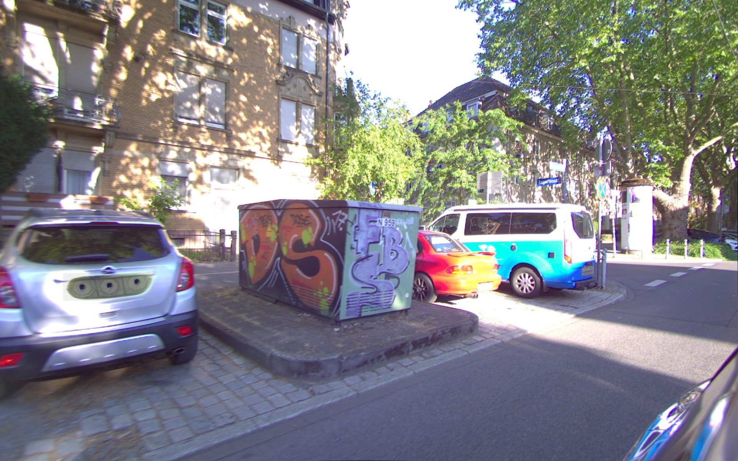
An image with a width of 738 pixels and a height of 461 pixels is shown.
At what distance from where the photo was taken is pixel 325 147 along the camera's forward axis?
18588 mm

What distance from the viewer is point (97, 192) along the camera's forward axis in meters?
13.8

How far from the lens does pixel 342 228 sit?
490cm

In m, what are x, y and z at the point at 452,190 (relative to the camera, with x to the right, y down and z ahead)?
(6.94, -2.65, 29.84)

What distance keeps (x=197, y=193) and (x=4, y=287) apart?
13804 millimetres

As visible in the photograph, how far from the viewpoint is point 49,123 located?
10.9m

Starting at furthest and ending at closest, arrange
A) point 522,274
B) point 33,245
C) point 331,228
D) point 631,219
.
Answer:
point 631,219, point 522,274, point 331,228, point 33,245

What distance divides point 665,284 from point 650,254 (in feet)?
39.0

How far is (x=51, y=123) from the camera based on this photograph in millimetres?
12308

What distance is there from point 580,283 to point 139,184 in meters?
15.0

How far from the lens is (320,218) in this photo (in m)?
5.15

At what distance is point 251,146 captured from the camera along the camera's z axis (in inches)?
691

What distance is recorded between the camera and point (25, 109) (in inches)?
374

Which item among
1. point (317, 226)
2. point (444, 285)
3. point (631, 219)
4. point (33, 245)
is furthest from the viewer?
point (631, 219)

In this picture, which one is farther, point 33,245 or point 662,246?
point 662,246

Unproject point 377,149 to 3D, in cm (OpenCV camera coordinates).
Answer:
(61, -333, 1724)

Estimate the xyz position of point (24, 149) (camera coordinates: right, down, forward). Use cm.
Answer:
(-856, -187, 962)

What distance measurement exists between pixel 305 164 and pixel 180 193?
238 inches

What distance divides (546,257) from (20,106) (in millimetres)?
12471

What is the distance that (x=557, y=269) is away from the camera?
318 inches

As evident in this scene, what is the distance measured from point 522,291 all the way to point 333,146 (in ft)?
46.7

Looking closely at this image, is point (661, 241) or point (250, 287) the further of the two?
point (661, 241)

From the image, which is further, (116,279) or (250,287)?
(250,287)
